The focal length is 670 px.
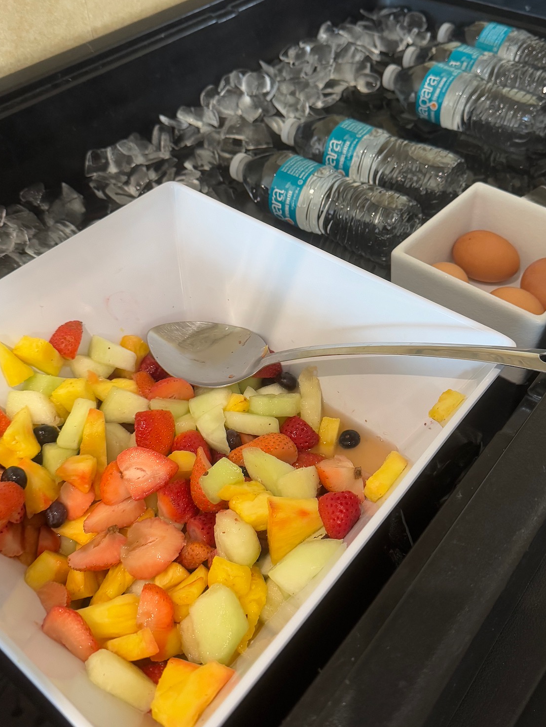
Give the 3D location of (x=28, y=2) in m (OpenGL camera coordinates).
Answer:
(-0.33, 0.49, -0.90)

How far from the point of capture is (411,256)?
0.81 m

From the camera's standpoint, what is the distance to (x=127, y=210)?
0.76 meters

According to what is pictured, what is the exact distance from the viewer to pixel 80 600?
60 centimetres

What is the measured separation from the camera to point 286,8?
45.5 inches

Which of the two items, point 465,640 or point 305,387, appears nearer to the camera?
point 465,640

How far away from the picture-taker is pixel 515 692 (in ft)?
1.78

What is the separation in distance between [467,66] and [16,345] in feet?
2.91

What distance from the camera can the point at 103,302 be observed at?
77 centimetres

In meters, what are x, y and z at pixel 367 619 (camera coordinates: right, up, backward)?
(0.07, -0.19, -0.51)

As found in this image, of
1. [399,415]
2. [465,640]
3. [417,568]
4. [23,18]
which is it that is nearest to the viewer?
[465,640]

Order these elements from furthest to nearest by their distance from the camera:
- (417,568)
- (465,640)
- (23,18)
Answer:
(23,18) > (417,568) > (465,640)

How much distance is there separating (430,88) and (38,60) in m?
0.60

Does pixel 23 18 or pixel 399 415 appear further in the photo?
pixel 23 18

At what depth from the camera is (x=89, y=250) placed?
75 centimetres

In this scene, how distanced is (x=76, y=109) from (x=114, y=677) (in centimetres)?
73

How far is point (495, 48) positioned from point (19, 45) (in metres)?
0.80

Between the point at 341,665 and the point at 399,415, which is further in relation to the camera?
the point at 399,415

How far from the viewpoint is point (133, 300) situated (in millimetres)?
794

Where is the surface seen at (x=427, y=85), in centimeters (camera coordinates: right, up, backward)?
(25, 46, -107)

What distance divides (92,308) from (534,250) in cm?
57

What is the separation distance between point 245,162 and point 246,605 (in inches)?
26.1

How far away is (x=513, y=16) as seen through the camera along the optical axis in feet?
3.98
